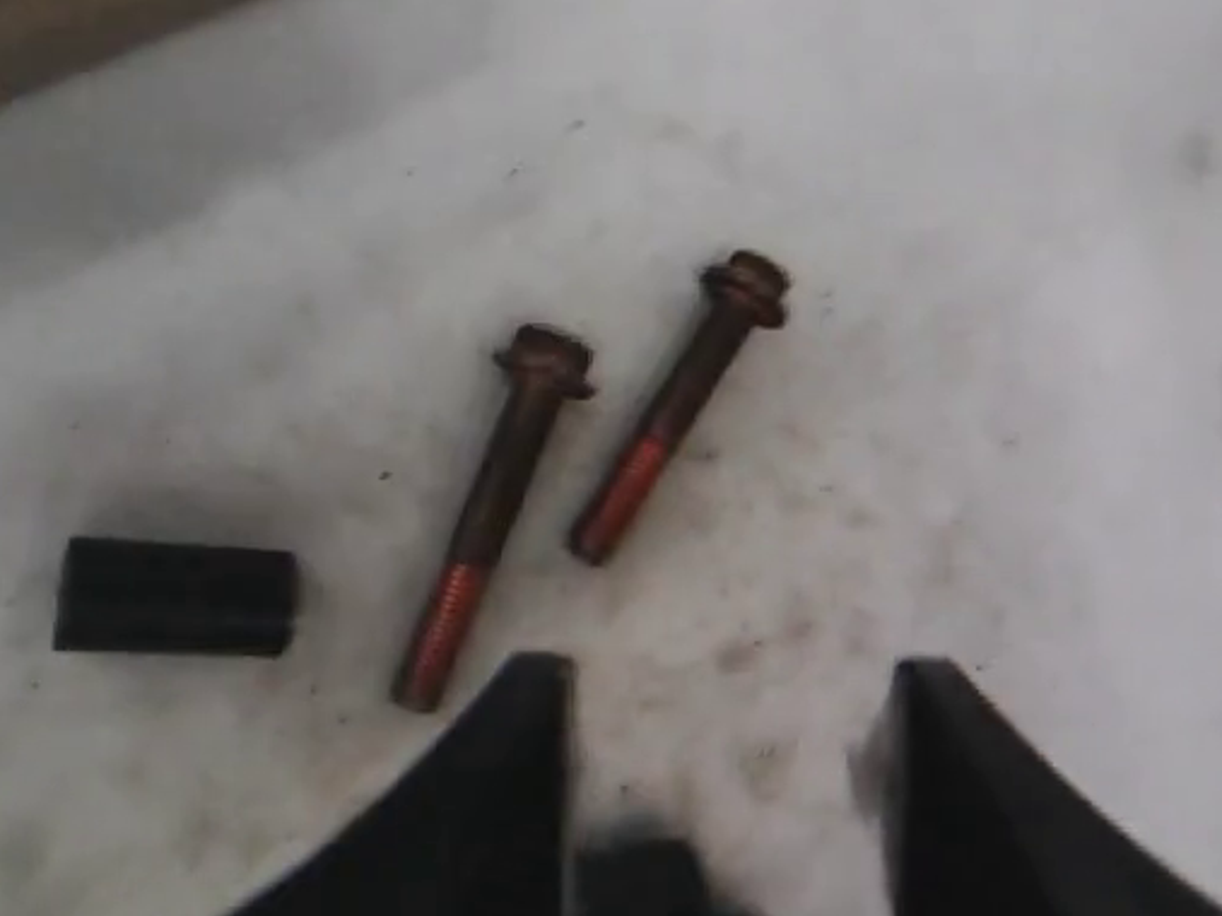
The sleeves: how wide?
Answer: About 0.017 m.
